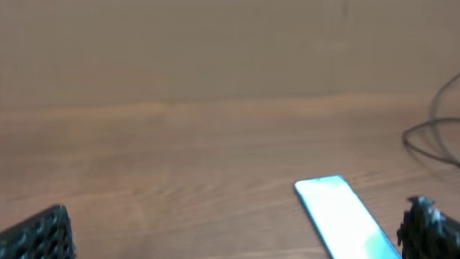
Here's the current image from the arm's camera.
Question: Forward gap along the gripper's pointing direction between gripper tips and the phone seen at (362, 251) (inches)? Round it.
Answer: 7 inches

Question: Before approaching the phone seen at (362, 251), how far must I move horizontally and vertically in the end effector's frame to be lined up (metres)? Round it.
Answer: 0.16 metres right; 0.24 metres down

